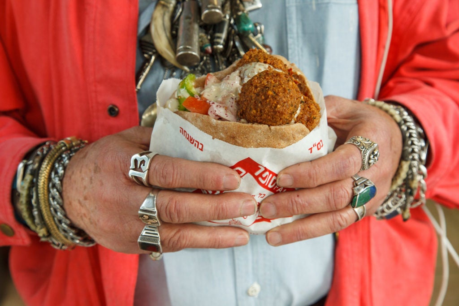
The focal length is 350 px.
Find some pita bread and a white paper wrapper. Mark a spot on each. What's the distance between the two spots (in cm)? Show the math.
Pita bread: at (251, 130), depth: about 23.2 cm
White paper wrapper: at (238, 157), depth: about 24.3 cm
Difference across the image: about 2.0 cm
Depth difference = 24.3 - 23.2 = 1.1 cm
Total distance = sqrt(difference across the image^2 + depth difference^2) = sqrt(2.0^2 + 1.1^2) = 2.3 cm
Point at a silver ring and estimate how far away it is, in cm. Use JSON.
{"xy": [149, 209], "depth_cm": 25.7}
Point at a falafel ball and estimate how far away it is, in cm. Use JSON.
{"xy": [269, 98], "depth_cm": 22.5}
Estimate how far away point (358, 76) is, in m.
0.37
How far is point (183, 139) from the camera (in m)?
0.26
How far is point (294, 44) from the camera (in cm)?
34.7
